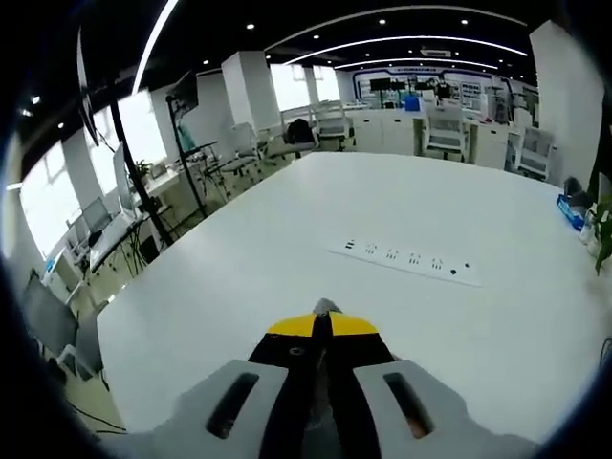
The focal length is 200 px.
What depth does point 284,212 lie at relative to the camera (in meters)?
0.538

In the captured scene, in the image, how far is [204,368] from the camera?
20.7 centimetres

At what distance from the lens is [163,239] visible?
666 millimetres

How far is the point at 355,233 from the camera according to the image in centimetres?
41.2

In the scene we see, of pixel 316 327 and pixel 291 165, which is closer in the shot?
pixel 316 327

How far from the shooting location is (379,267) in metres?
0.327

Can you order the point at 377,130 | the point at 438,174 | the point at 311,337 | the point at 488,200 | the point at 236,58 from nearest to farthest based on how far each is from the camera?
the point at 311,337, the point at 488,200, the point at 438,174, the point at 377,130, the point at 236,58

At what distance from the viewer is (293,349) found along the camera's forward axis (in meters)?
0.071

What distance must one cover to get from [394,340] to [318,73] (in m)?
7.207

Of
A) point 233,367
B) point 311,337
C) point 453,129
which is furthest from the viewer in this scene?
point 453,129

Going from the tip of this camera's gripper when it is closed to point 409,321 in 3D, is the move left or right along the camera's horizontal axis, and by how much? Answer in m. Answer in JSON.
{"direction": "right", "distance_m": 0.116}

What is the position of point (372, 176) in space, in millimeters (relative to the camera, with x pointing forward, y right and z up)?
(633, 181, 154)

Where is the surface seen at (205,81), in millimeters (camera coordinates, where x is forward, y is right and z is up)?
(3315, -2599, 3301)

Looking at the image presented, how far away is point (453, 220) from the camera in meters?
0.381

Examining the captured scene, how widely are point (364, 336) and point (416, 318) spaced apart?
20.7 centimetres

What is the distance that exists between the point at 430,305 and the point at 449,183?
443mm

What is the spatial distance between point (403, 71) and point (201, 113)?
6.074m

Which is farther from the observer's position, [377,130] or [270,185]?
[377,130]

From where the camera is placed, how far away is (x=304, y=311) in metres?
0.284

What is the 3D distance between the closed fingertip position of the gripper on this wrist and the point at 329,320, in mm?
21

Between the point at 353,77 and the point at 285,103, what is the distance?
306.7 cm

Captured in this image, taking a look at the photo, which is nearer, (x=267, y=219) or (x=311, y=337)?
(x=311, y=337)

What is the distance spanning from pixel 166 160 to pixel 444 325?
4.789 metres

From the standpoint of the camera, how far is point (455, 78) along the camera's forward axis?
3923mm

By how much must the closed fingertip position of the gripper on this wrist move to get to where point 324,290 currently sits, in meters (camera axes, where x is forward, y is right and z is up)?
(0.182, 0.001, -0.050)

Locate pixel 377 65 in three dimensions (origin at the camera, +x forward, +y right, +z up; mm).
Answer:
(5098, 2046, 5357)

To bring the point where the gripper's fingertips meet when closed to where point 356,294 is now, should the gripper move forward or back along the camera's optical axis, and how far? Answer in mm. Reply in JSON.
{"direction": "forward", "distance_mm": 165}
